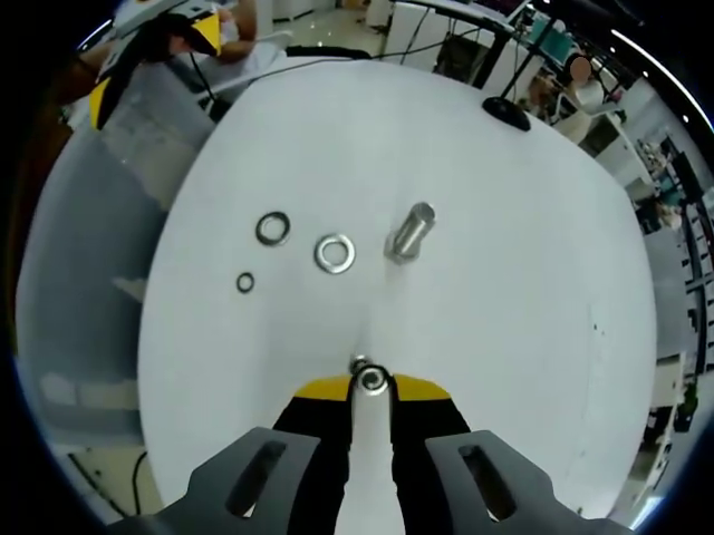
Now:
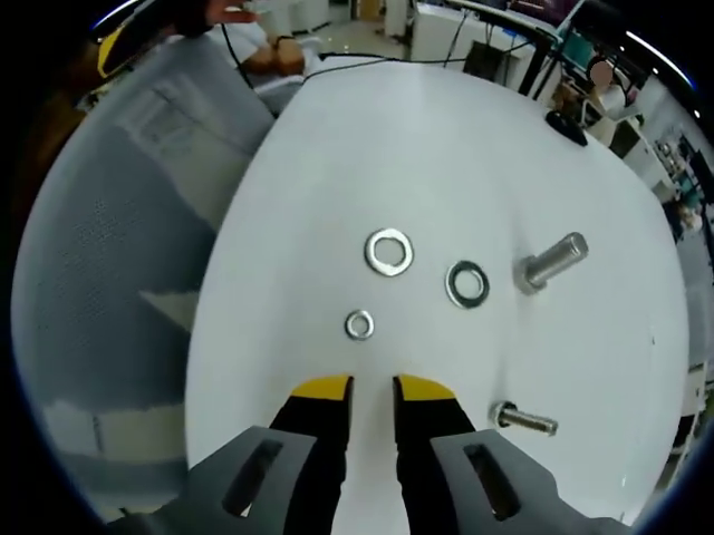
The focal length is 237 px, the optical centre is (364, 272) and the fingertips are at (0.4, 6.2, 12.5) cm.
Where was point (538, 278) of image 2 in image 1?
[405, 249]
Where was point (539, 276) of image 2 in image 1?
[406, 247]
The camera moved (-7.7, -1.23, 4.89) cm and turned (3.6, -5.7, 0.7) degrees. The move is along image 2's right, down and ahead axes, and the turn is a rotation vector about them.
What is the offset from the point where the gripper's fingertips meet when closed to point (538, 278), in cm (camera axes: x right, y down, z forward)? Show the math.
In image 1: (405, 249)
Lens distortion: too large to triangulate
Depth ≈ 14.2 cm
Right of the camera ≈ 13.0 cm
Down from the camera ≈ 0.4 cm
Offset = (right, down, depth) - fingertips = (13.0, 0.4, 14.2) - (0.4, 6.2, 12.5) = (12.6, -5.8, 1.7) cm
Would closing now pinch that exact spot? no
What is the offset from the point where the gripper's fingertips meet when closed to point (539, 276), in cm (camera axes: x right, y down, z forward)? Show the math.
In image 1: (406, 247)
Lens distortion: too large to triangulate
Depth ≈ 14.1 cm
Right of the camera ≈ 13.0 cm
Down from the camera ≈ 0.3 cm
Offset = (right, down, depth) - fingertips = (13.0, 0.3, 14.1) - (0.4, 6.2, 12.5) = (12.6, -5.9, 1.6) cm
Would closing now pinch that exact spot? no
